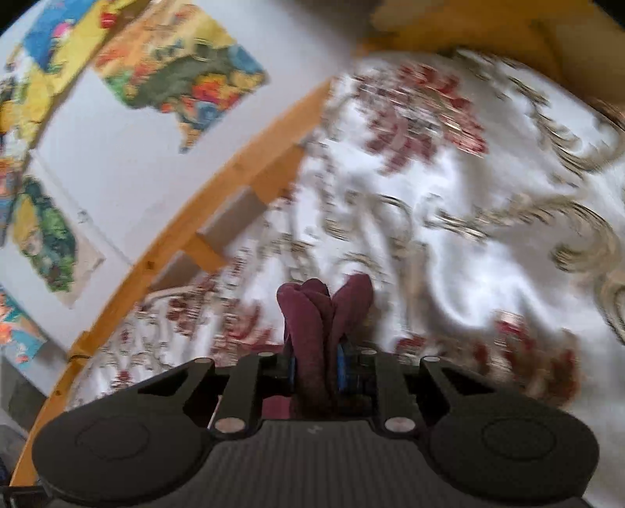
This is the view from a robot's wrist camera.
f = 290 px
Estimate the camera's range to the spot at pixel x=70, y=220. Use millimetres. No need to be exact.
=> 539
Which of these is closer to the viewer: the spot at pixel x=530, y=197 or the spot at pixel x=172, y=78?
=> spot at pixel x=530, y=197
what is distance of the spot at pixel x=159, y=447 to the camera
Use millimetres. No need to be exact.
=> 46
